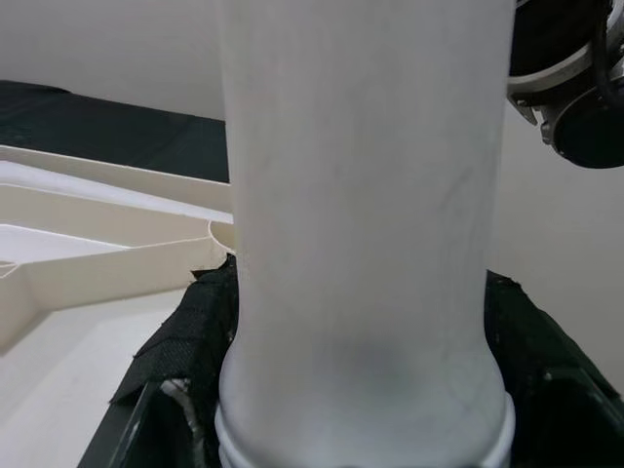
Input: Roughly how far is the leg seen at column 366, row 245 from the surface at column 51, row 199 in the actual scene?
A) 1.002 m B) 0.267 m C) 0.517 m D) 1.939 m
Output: B
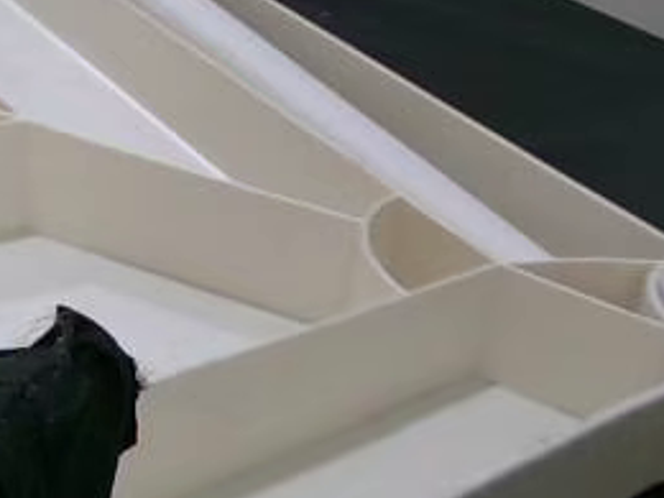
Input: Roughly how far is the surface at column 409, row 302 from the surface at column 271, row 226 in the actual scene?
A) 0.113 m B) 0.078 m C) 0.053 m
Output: C
